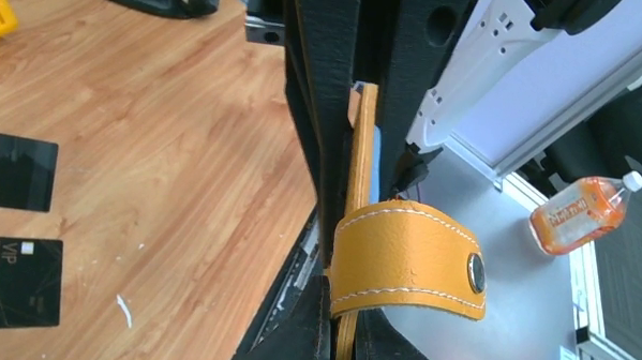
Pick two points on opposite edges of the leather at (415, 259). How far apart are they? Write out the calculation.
Actual size ≈ 2.9 cm
Edge pixels: (334, 257), (468, 261)
Size in pixels = √((468 − 334)² + (261 − 257)²) = 134 px
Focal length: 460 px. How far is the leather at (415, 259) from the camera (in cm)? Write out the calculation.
Depth = focal length × actual size / size in pixels = 460 × 2.9 / 134 = 10.0 cm
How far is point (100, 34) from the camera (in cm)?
57.4
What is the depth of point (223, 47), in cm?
68.7
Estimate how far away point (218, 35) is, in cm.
69.2
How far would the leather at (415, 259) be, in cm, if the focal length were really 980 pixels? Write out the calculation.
Depth = focal length × actual size / size in pixels = 980 × 2.9 / 134 = 21.2 cm
